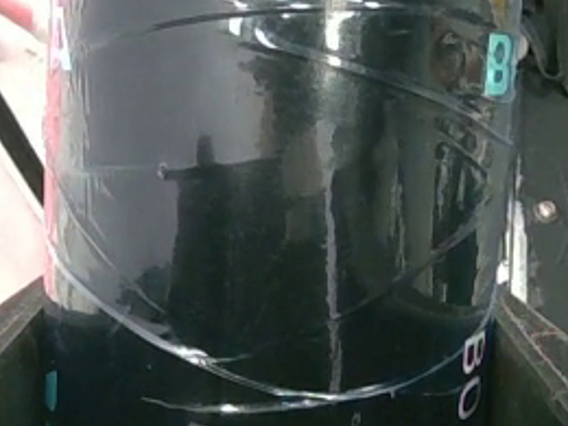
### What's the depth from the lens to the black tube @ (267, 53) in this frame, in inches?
approx. 3.7 in

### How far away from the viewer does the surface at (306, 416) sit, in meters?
approx. 0.101 m

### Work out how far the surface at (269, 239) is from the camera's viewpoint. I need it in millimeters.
approx. 97 mm

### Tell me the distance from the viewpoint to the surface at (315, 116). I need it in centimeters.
approx. 9.5 cm

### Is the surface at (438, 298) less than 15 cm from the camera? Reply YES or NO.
YES

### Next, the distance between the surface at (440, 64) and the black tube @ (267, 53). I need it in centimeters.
approx. 2.0 cm

